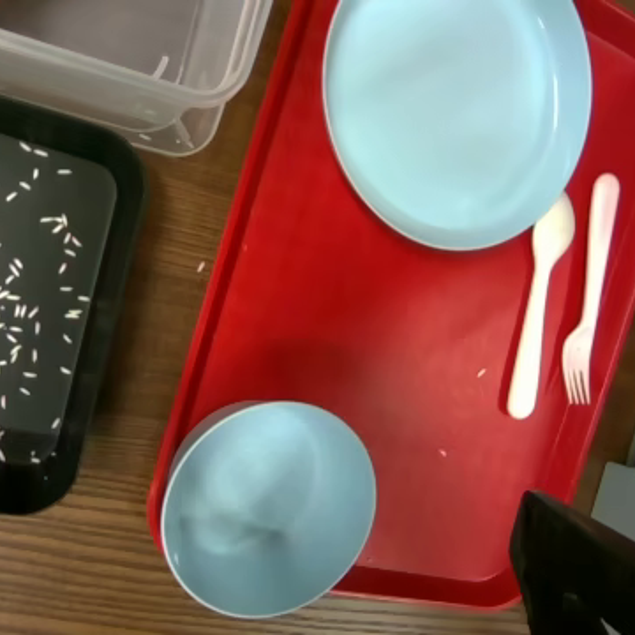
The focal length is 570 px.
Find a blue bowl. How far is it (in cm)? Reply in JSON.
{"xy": [268, 508], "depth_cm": 34.8}
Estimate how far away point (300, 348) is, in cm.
34.3
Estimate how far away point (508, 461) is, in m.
0.399
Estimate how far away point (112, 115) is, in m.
0.287
